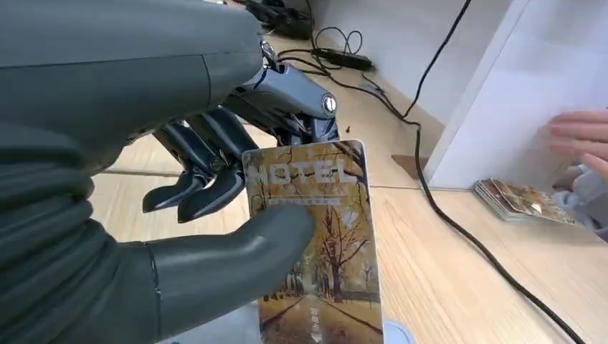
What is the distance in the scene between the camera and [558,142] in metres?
0.31

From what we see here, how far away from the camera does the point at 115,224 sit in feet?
0.61

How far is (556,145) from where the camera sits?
1.044ft

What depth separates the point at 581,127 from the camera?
0.29 metres

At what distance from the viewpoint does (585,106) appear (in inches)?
11.93

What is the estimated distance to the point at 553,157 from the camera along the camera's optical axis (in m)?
0.34

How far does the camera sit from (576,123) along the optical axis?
0.30m

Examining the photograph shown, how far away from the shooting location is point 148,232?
7.37 inches

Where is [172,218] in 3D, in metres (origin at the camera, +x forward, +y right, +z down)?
(0.202, -0.090, 0.029)

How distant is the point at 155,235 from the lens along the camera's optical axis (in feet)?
0.61
